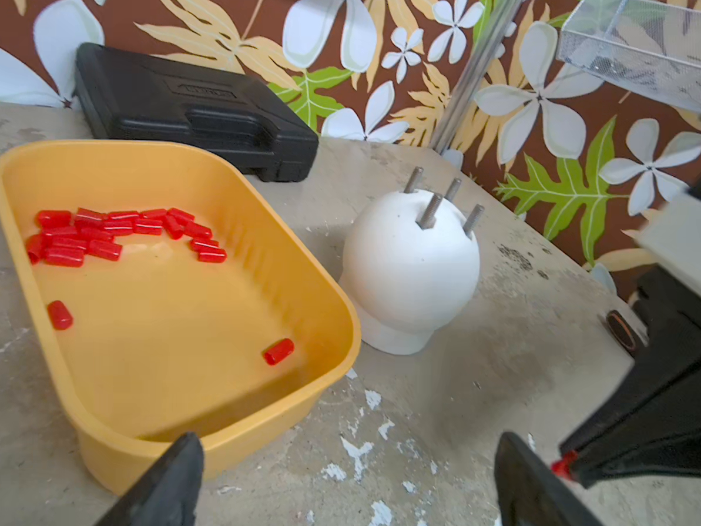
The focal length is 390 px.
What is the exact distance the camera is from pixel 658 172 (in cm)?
63.6

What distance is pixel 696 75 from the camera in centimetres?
53.7

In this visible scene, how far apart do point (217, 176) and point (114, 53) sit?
0.229m

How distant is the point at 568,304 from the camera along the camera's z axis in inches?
21.64

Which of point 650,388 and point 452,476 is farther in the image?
point 452,476

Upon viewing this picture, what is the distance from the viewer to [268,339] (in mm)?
302

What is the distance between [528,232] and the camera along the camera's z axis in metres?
0.703

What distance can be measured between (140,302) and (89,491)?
115mm

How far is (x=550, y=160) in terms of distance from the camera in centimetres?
76.1

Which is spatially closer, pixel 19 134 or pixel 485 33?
pixel 19 134

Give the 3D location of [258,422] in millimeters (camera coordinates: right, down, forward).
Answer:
(-42, 67, 187)

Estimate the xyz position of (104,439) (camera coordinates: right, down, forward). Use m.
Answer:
(-0.094, 0.063, 0.158)

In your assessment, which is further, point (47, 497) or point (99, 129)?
point (99, 129)

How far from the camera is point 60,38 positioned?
42.5 cm

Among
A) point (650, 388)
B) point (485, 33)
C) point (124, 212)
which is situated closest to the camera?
point (650, 388)

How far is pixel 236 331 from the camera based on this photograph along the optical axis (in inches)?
11.70

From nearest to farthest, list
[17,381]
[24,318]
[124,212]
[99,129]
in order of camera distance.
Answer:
[17,381] < [24,318] < [124,212] < [99,129]

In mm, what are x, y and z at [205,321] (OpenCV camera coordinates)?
(-106, 39, 294)

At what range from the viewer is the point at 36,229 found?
284mm

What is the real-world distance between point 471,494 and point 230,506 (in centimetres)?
16.0

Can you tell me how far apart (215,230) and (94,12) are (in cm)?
29.5

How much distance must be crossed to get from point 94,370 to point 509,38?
889 millimetres

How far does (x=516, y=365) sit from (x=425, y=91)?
0.603m
